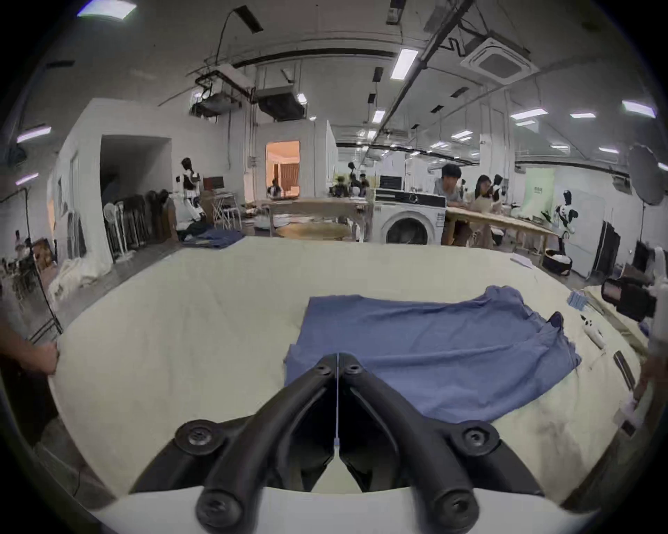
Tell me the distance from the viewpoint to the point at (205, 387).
0.22 meters.
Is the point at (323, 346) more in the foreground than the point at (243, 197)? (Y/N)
Y.
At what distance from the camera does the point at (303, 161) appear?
5.60 meters.
